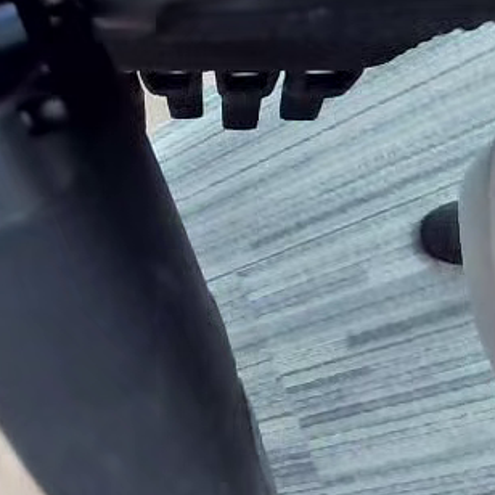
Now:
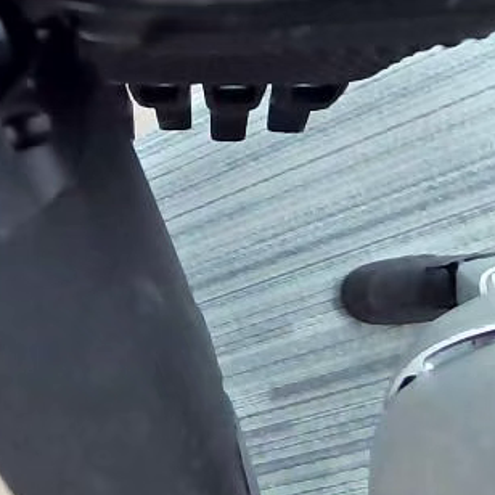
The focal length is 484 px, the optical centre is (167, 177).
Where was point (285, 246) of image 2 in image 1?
[355, 194]
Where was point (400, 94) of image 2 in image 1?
hidden
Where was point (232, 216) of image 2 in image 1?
[297, 167]
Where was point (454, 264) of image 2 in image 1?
out of view
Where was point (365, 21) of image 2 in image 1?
on the gripper
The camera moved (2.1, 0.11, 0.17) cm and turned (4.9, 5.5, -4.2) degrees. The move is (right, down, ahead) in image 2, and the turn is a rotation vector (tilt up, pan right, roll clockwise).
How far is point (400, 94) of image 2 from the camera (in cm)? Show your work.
In image 1: hidden, so can't triangulate
Depth by eye ≈ 58.1 cm
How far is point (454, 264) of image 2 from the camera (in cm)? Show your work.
In image 1: out of view, so can't triangulate
Depth by eye ≈ 49.2 cm
